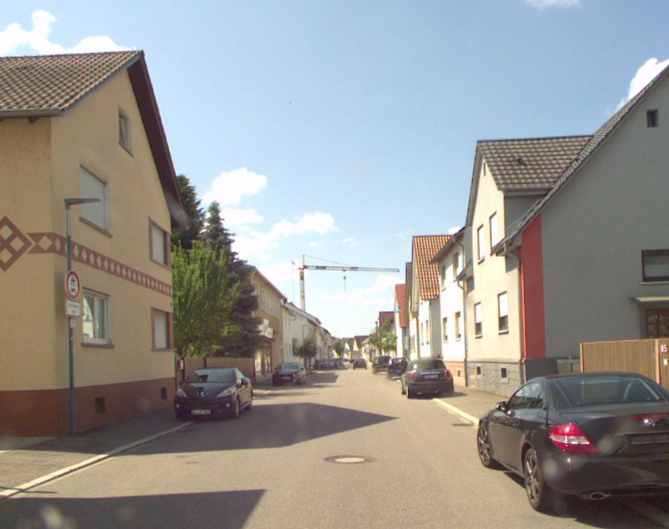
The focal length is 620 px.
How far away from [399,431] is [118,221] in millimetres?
9529

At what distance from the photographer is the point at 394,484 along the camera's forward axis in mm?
7076

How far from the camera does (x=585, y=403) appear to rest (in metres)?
5.58

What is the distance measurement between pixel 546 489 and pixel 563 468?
1.77 feet

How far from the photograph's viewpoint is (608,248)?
18.8 metres

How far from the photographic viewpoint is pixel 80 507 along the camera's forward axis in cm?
644

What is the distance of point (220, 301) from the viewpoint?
1113 inches

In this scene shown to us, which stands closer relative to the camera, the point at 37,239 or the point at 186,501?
the point at 186,501

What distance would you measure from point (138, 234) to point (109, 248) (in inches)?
107

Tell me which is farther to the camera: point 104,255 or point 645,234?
point 645,234

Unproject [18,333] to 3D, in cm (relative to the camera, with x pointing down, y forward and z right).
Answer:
(140, 1248, -644)

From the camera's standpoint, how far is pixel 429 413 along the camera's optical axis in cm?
1643

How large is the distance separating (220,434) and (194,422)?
3586 millimetres

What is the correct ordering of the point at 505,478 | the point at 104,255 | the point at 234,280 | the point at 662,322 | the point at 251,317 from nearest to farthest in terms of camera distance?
the point at 505,478 < the point at 104,255 < the point at 662,322 < the point at 234,280 < the point at 251,317

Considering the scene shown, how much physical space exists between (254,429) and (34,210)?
6.33 m

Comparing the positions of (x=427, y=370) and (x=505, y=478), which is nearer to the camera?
(x=505, y=478)

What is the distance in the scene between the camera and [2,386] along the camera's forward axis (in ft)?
40.5

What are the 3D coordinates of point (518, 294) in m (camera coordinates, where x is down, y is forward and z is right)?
(0.96, 18.96, 5.61)

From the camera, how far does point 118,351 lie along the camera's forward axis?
16105 mm

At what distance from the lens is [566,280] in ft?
61.5

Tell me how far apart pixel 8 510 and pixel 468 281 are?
22709mm

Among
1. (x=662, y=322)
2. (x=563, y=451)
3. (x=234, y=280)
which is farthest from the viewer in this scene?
(x=234, y=280)

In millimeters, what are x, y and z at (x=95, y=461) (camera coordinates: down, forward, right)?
(3147, 9627, -3862)
